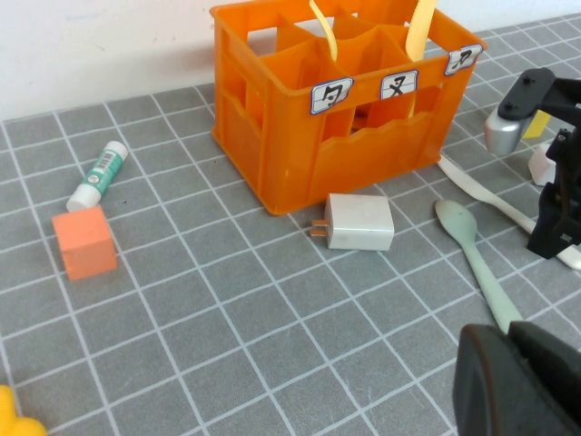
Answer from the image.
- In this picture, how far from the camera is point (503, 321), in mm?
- That's 435 millimeters.
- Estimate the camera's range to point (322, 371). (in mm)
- Around 396 millimeters.
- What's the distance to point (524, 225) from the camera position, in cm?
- I'd estimate 51.9 centimeters.
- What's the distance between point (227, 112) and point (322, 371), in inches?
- Around 9.9 inches, point to point.
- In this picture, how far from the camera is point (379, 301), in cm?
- 44.3 centimeters or so.
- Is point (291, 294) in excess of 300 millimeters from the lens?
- Yes.
